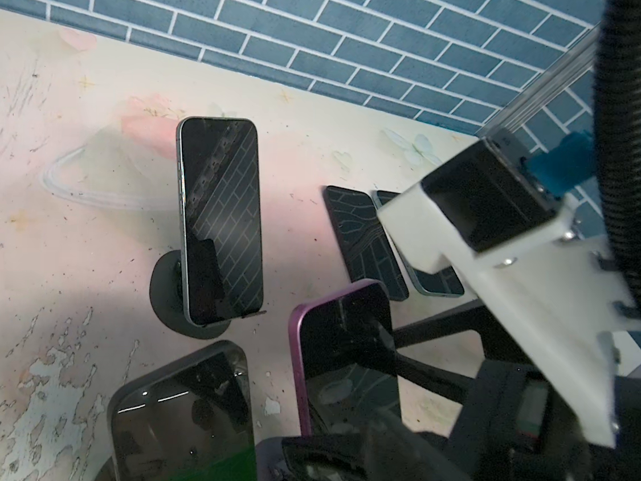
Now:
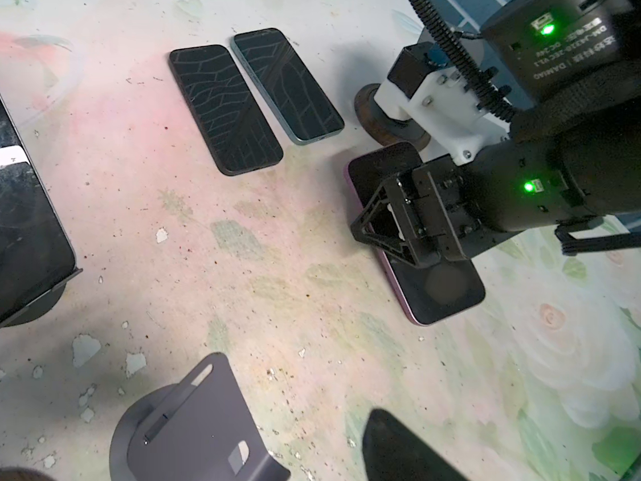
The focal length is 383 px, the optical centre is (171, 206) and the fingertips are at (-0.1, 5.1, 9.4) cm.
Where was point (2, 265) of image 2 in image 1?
[224, 285]
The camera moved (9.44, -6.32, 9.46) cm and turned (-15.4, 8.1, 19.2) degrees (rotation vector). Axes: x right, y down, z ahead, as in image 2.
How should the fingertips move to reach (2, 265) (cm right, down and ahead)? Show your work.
In image 1: (224, 285)
Lens distortion: small
Without the rotation = (224, 285) rotated by (15.4, -8.1, -19.2) degrees = (175, 170)
Shift in x = 175 - 2 = 173 px
Pixels from centre = 175 - 171 = 4 px
Depth = (focal length × move right - pixels from centre × move ahead) / shift = (383 × 9.44 - 4 × 9.46) / 173 = (3615.52 - 37.84) / 173 = 3577.68 / 173 = 20.7 cm
Right of the camera ≈ -9.1 cm
Down from the camera ≈ 2.9 cm
From the fingertips = (right, down, depth) - fingertips = (-9.1, 2.9, 20.7) - (-0.1, 5.1, 9.4) = (-9.0, -2.2, 11.3) cm
Between the fingers? no
